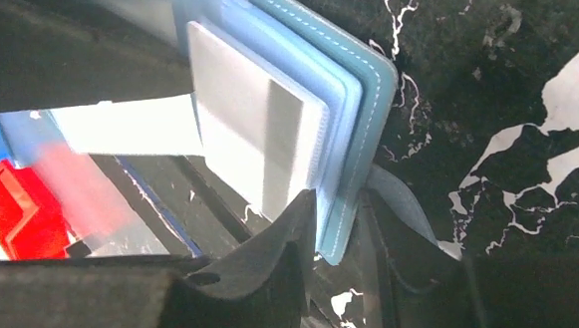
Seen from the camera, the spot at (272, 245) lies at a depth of 9.6 centimeters.
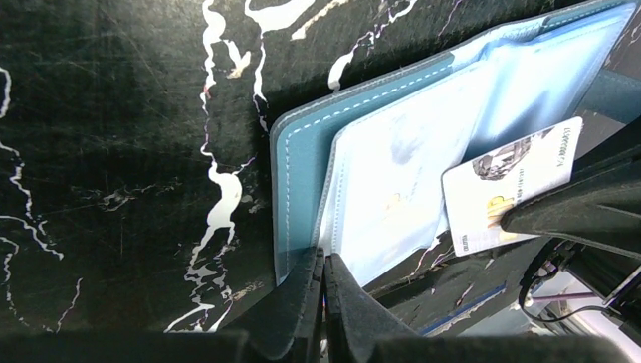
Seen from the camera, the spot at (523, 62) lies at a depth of 13.9 centimeters.
